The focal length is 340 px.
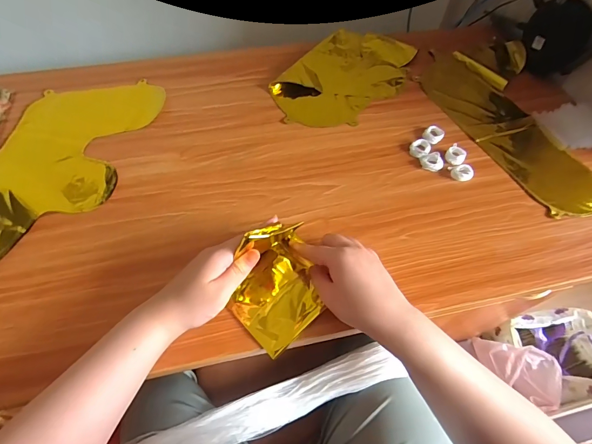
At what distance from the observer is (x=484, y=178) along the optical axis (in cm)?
49.4

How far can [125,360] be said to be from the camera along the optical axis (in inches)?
11.83

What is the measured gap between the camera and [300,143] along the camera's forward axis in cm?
52.1

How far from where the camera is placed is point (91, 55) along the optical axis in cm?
78.0

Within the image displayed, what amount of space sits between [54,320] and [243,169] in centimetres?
29.6

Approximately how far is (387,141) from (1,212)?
0.542 metres

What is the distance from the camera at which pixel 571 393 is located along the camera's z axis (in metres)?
0.856

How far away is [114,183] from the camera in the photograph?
1.538 feet

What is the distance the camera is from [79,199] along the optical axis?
453mm

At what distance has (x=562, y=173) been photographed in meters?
0.516

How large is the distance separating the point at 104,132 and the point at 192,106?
14.3cm

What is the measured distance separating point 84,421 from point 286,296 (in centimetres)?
21.4

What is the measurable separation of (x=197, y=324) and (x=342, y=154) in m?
0.318

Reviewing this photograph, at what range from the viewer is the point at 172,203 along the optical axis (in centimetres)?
45.9

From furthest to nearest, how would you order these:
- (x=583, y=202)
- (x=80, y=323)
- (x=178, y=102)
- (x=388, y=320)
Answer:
1. (x=178, y=102)
2. (x=583, y=202)
3. (x=80, y=323)
4. (x=388, y=320)

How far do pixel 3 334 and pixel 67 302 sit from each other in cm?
6.7

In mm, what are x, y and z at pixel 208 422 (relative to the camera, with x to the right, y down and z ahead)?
(-132, 302, 508)

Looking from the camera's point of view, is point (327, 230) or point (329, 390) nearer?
point (327, 230)

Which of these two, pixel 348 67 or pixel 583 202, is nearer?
pixel 583 202

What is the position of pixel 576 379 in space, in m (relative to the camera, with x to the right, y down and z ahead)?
(0.711, 0.399, 0.853)

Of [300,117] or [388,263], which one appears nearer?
[388,263]

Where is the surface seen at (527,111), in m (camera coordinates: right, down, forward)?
(0.396, -0.189, 0.576)

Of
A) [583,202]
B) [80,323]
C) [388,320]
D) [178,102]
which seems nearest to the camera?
[388,320]
